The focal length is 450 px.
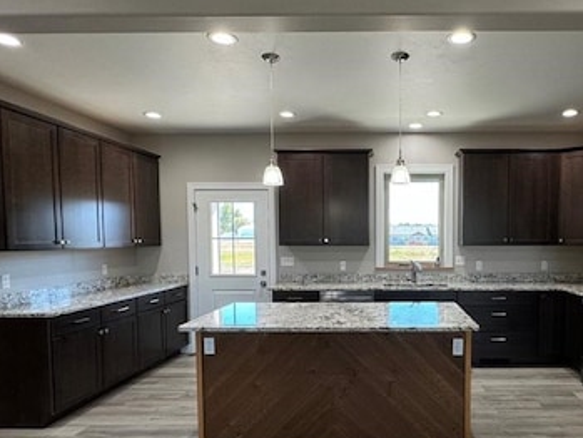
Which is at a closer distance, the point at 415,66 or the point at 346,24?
the point at 346,24

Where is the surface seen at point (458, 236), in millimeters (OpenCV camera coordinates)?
(2088, 216, 5194)

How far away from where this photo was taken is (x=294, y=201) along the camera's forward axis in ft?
18.0

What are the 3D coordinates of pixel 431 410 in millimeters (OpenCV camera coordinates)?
(976, 1325, 2834)

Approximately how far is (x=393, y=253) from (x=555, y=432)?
2.90 metres

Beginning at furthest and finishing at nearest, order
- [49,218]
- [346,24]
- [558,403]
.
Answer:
1. [49,218]
2. [558,403]
3. [346,24]

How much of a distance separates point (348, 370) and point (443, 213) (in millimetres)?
3018

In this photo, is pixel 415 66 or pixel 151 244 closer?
pixel 415 66

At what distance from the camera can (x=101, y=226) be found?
16.6ft

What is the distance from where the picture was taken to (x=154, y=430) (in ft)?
11.7

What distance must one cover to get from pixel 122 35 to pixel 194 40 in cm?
42

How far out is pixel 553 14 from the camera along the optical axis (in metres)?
1.82

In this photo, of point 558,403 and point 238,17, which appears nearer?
point 238,17

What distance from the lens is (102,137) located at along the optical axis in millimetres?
5105

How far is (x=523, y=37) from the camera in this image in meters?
2.69

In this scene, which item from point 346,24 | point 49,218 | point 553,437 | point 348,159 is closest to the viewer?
point 346,24

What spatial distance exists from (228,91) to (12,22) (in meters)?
1.98

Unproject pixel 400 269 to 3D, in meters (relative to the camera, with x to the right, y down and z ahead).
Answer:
(1.39, 0.64, 5.38)

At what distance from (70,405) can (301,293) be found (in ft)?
7.62

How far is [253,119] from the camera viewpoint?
5167 millimetres

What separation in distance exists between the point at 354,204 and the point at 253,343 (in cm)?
266

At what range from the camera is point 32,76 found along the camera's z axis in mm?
4195

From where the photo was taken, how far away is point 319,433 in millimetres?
3013
